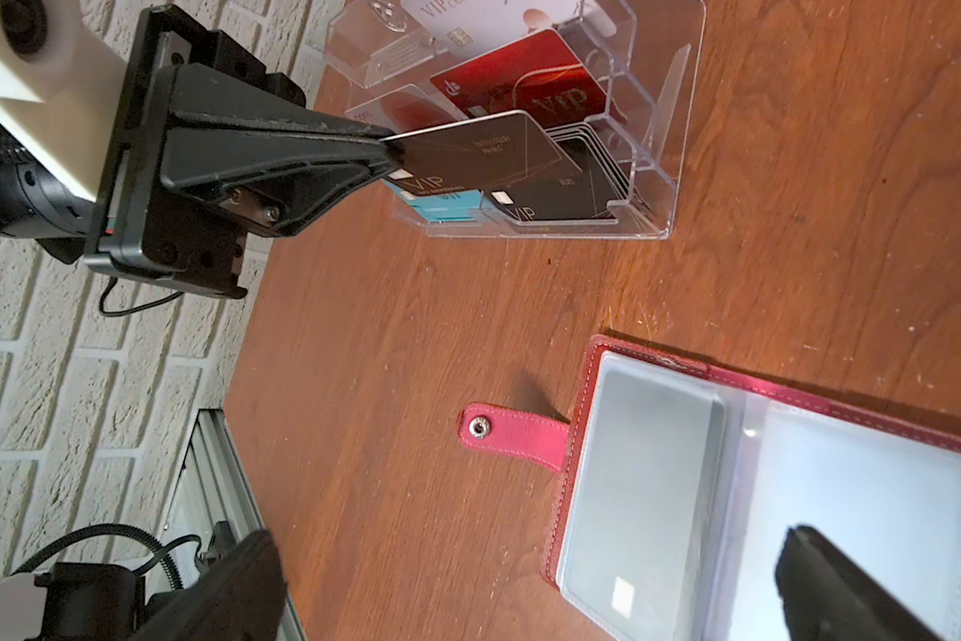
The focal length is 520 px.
the black card located at (494,150) left or right of hand: left
distance, fingertips to the card holder located at (729,457): 108 millimeters
vertical error from the tool axis to the black card located at (494,150), wrist view: up: 36 millimeters
TCP to the black card located at (494,150) along tool axis: 127 millimeters
